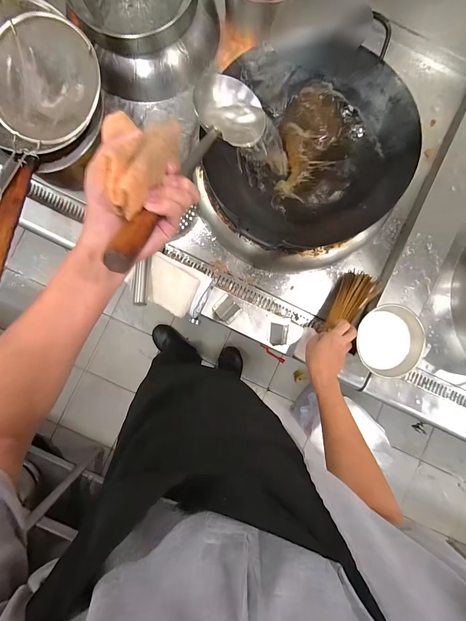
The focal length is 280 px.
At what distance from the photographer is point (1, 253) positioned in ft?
1.686

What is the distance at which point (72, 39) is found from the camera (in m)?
0.565

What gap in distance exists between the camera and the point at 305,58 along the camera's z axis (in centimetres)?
61.7

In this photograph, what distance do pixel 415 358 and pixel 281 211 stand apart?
0.474 meters

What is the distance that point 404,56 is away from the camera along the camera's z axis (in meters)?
0.809

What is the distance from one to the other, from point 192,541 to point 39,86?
865 millimetres

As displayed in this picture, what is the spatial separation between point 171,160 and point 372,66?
1.906ft

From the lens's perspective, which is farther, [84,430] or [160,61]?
[84,430]

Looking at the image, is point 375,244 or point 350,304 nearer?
point 350,304

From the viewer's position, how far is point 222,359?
4.871ft

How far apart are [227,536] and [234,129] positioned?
62.3 cm

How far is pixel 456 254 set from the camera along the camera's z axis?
80.3 cm

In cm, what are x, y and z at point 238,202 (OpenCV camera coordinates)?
(1.4, -24.5, 64.5)

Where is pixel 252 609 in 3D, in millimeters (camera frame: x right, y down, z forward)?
(11, 170, 162)

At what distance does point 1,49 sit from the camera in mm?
583

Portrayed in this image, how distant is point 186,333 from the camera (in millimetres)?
1505

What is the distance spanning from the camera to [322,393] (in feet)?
1.868

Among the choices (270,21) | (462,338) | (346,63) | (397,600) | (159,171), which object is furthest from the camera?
(462,338)

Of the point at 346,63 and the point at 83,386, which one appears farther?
the point at 83,386

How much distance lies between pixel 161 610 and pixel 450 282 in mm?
949

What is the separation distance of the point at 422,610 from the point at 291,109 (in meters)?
0.812

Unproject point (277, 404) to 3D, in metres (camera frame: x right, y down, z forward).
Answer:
(0.240, 0.505, 1.534)

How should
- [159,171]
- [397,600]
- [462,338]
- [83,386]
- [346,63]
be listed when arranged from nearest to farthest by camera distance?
[397,600], [159,171], [346,63], [462,338], [83,386]
